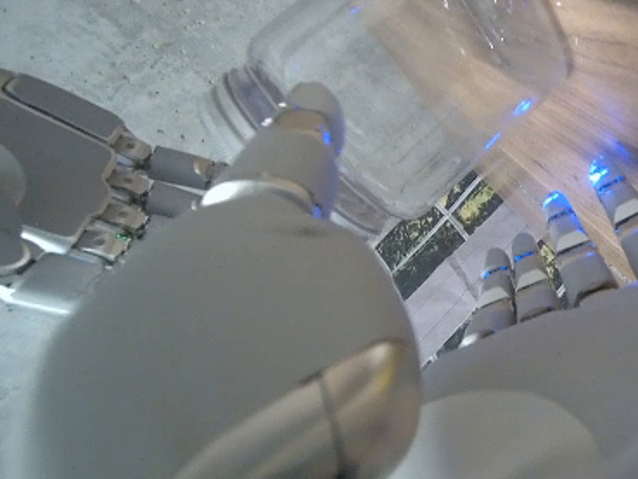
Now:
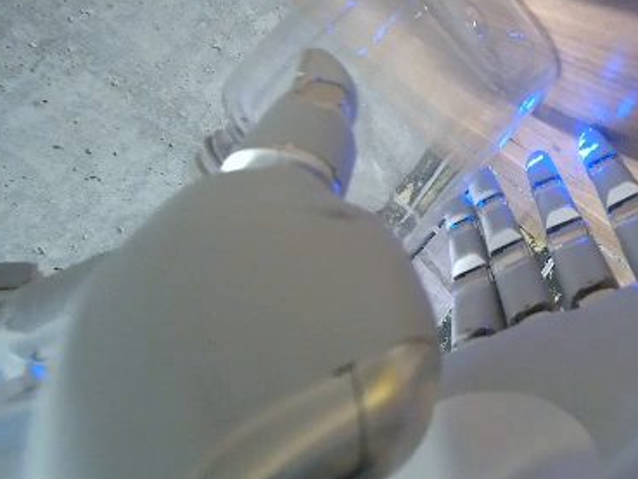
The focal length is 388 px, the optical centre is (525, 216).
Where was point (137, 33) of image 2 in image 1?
[237, 42]
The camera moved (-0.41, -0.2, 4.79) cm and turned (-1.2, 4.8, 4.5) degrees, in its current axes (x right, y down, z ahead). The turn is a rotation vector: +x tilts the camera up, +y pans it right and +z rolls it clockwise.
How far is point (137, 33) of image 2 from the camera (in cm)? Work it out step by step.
Match in image 1: (237, 42)
Lens distortion: small, but non-square pixels can throw off triangulation
Depth: about 54.0 cm
